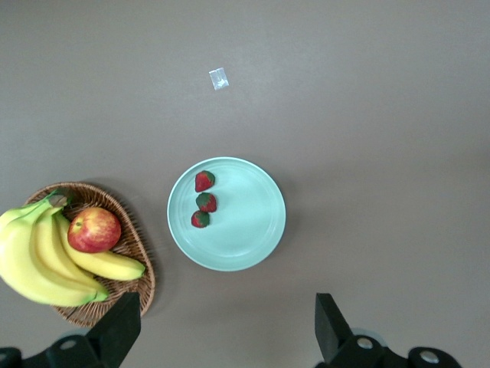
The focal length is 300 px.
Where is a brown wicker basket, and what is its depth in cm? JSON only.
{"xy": [87, 195], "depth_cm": 49.7}
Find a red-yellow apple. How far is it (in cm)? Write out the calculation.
Location: (94, 231)
Endpoints: (94, 207), (94, 252)
Size in the image = 252 - 207 = 45 px
Physical size ≈ 7.1 cm
Distance = focal length * physical size / size in the image = 300 * 7.1 / 45 = 47.3 cm
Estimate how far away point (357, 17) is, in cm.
45.4
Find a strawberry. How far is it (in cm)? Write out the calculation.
Location: (204, 179)
Endpoints: (195, 181), (214, 181)
Size in the image = 214 - 195 = 19 px
Physical size ≈ 3.1 cm
Distance = focal length * physical size / size in the image = 300 * 3.1 / 19 = 48.9 cm
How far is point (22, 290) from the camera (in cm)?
43.8
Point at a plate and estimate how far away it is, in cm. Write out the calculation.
Location: (243, 231)
Endpoints: (167, 214), (285, 214)
Size in the image = 285 - 167 = 118 px
Physical size ≈ 19.8 cm
Distance = focal length * physical size / size in the image = 300 * 19.8 / 118 = 50.3 cm
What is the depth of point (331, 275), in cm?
54.0
